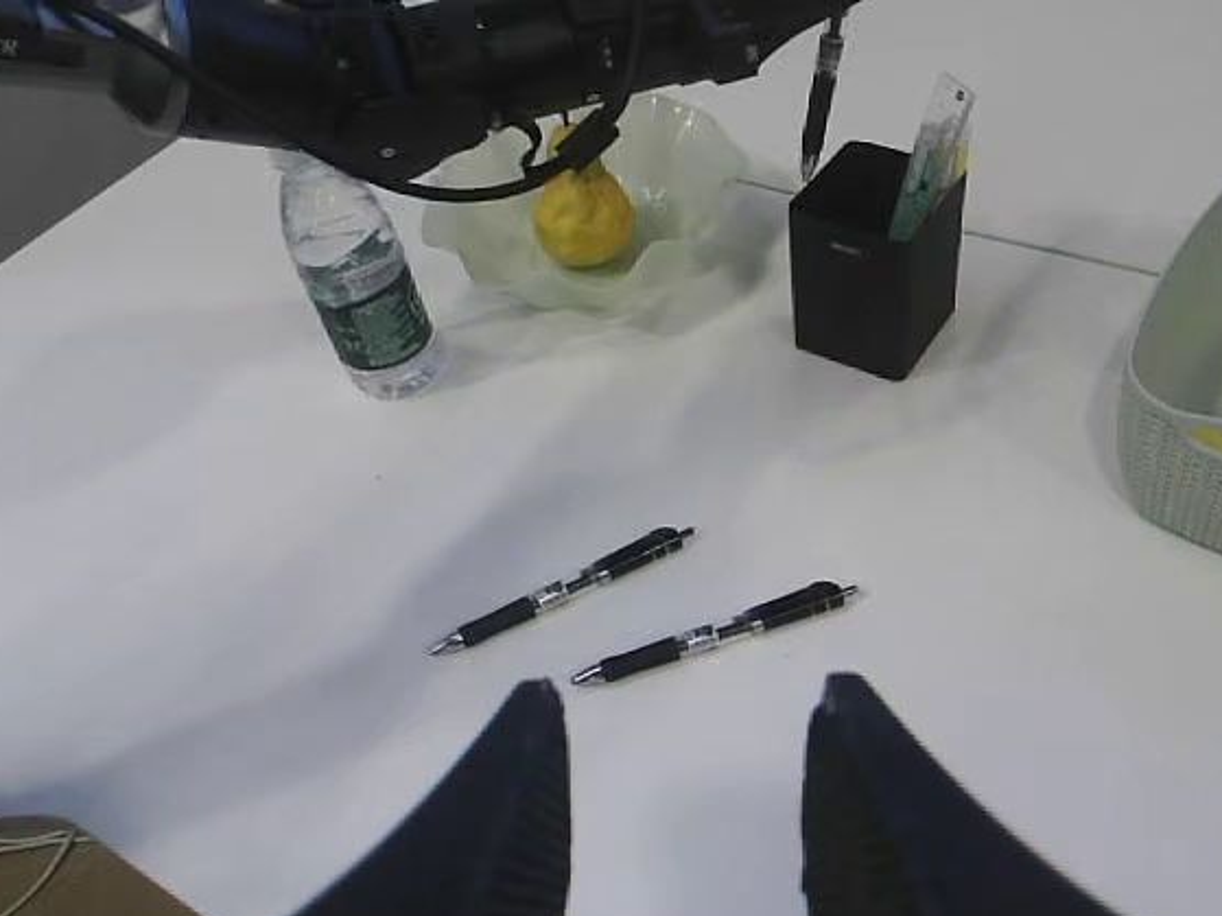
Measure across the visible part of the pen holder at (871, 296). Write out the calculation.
Physical span ≈ 12.4 cm
Opposite edges: (861, 367), (883, 148)
Span in the image = √((883 - 861)² + (367 - 148)²) = 220 px
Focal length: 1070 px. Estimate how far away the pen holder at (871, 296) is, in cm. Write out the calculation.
Depth = focal length × physical span / span in the image = 1070 × 12.4 / 220 = 60.3 cm
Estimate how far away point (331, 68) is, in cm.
41.4
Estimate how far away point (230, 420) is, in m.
0.688
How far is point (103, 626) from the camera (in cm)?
59.1
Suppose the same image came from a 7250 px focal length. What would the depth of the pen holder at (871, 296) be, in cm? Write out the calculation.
Depth = focal length × physical span / span in the image = 7250 × 12.4 / 220 = 408.6 cm
